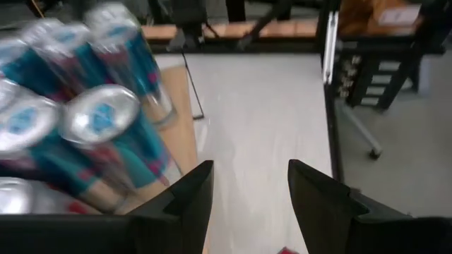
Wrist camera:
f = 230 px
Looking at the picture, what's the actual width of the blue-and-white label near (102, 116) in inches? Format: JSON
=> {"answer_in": 0.6}
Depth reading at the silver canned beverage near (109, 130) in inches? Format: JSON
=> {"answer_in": 5.9}
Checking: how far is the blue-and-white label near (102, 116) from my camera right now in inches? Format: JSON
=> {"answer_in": 6.1}
